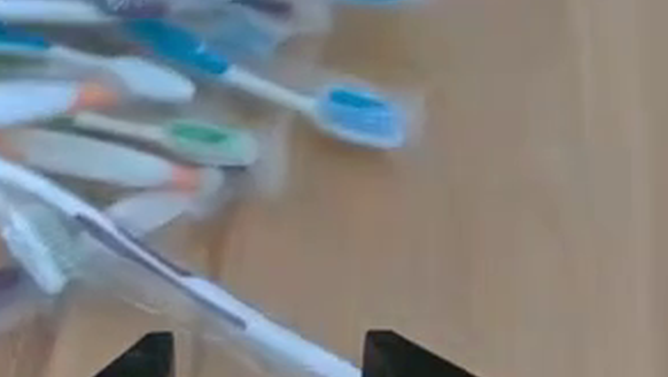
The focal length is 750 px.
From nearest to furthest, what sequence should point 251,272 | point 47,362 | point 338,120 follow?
point 47,362 < point 251,272 < point 338,120

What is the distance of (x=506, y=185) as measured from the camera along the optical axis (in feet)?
0.89

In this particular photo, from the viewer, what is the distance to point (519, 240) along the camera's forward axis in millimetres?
262

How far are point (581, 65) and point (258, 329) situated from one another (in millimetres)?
158

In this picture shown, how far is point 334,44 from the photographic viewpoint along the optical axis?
0.29 metres

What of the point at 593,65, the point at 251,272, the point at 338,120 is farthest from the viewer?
the point at 593,65

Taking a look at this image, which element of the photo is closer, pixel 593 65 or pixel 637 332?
pixel 637 332

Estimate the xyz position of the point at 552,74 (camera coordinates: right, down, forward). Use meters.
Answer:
(0.078, -0.041, 0.294)

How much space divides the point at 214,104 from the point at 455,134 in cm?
8.6

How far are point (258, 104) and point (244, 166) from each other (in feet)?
0.08

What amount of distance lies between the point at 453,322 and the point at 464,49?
107 millimetres

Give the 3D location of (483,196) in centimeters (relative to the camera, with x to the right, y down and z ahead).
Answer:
(4.9, 0.3, 26.7)

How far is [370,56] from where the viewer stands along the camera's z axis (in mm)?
287

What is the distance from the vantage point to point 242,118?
0.26 metres

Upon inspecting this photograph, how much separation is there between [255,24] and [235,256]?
0.287 feet

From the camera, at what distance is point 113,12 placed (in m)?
0.26

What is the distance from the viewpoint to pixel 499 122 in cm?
28.1

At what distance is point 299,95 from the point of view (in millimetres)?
271

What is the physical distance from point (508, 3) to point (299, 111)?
9.7cm

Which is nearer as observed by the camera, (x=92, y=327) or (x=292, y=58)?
(x=92, y=327)

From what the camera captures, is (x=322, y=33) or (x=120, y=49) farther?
(x=322, y=33)

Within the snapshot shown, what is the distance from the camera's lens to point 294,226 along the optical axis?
252 millimetres

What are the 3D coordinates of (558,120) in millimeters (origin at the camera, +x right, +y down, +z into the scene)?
(78, -24, 285)
